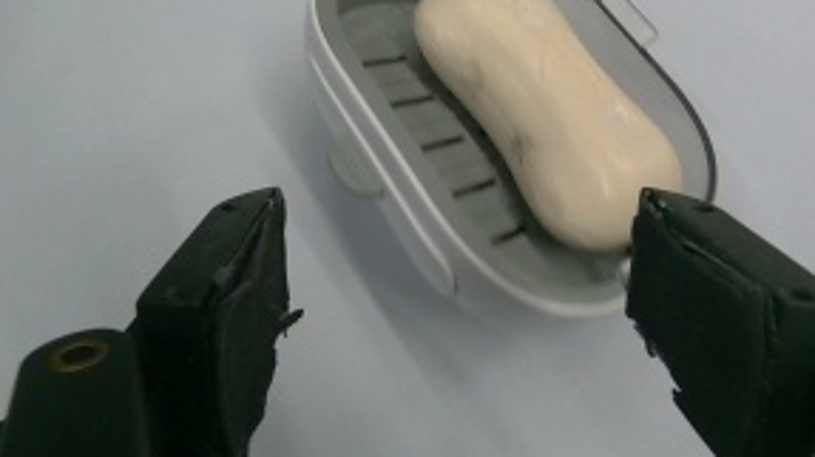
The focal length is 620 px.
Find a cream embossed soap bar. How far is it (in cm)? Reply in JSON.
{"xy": [583, 146], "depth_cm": 16.3}
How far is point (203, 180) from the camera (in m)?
0.217
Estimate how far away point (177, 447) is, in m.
0.072
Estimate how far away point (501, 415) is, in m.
0.188
